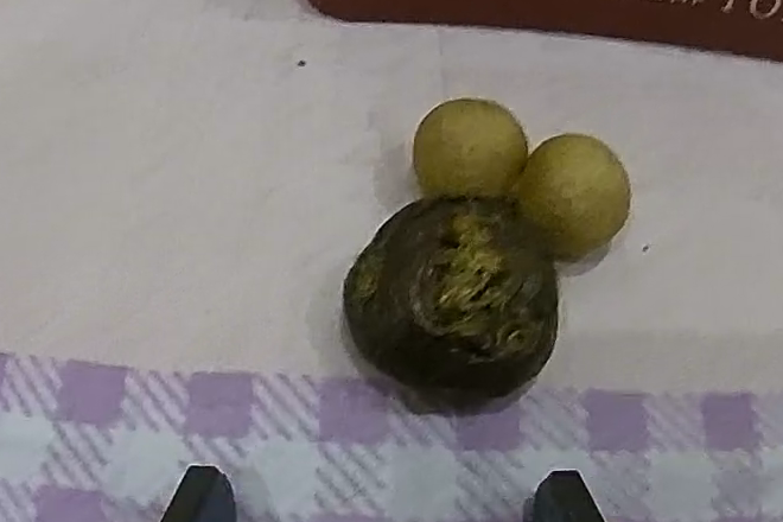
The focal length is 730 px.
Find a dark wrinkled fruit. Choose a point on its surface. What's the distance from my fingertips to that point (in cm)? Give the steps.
Where the fingertips would meet: pixel (379, 484), depth ≈ 13.1 cm
Dark wrinkled fruit: pixel (451, 301), depth ≈ 12.0 cm
Forward = object depth − fingertip depth = 12.0 − 13.1 = -1.1 cm
Right of the fingertips ≈ 1.2 cm
Down from the fingertips ≈ -3.3 cm
Straight-line distance = √(forward² + right² + down²) = √((-1.1)² + 1.2² + (-3.3)²) = 3.7 cm
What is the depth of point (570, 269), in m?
0.153
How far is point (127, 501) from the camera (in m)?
0.124
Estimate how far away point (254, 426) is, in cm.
13.3
